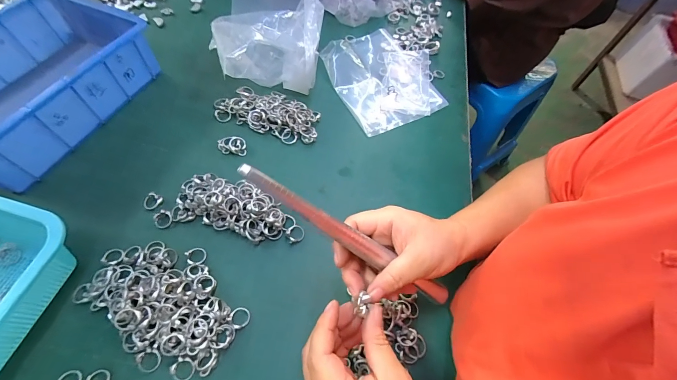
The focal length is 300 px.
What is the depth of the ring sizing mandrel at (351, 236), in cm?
25.1
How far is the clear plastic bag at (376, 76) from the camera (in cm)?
51.3
